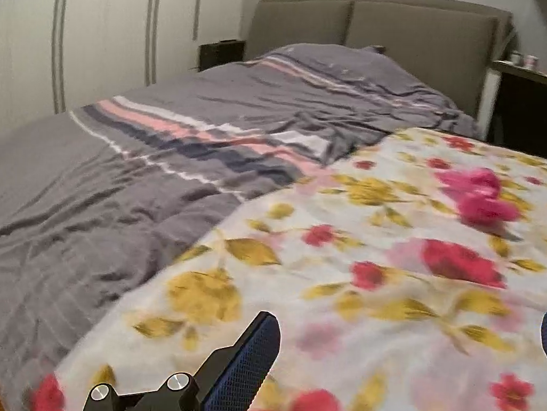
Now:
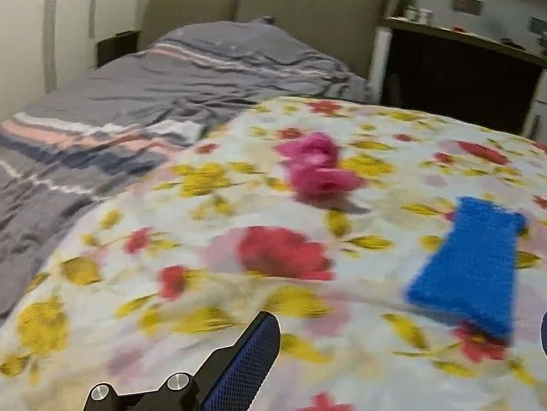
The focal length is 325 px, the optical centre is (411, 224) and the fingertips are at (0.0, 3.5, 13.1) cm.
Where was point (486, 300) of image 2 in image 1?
out of view
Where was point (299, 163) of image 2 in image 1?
[470, 192]
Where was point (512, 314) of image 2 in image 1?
out of view
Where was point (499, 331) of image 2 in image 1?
out of view
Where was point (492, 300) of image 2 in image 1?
out of view
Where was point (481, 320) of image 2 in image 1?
out of view
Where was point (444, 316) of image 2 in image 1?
out of view
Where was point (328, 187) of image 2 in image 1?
[492, 215]
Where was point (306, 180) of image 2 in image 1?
[477, 207]
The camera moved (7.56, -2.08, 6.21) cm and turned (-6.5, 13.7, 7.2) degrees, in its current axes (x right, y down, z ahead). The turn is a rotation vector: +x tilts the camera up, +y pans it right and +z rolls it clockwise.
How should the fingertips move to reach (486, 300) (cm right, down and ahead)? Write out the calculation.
Match in image 1: out of view, so can't triangulate
Depth ≈ 21.9 cm
Right of the camera ≈ 5.3 cm
Down from the camera ≈ 5.3 cm
From the fingertips = (right, down, depth) - fingertips = (5.3, 5.3, 21.9) - (0.0, 3.5, 13.1) = (5.3, 1.8, 8.8) cm
If I closed now, would that point be between the fingertips? no
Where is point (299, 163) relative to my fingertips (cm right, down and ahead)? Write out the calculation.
Match in image 1: (470, 192)
Lens distortion: too large to triangulate
Depth ≈ 28.0 cm
Right of the camera ≈ -10.2 cm
Down from the camera ≈ -5.6 cm
From the fingertips = (right, down, depth) - fingertips = (-10.2, -5.6, 28.0) - (0.0, 3.5, 13.1) = (-10.2, -9.1, 14.9) cm
If I closed now, would that point be between the fingertips? no
